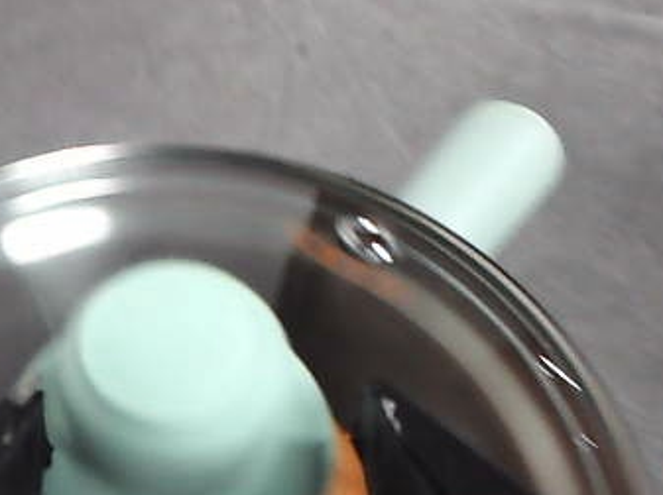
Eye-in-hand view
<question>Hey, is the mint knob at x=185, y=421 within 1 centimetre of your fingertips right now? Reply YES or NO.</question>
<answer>NO.</answer>
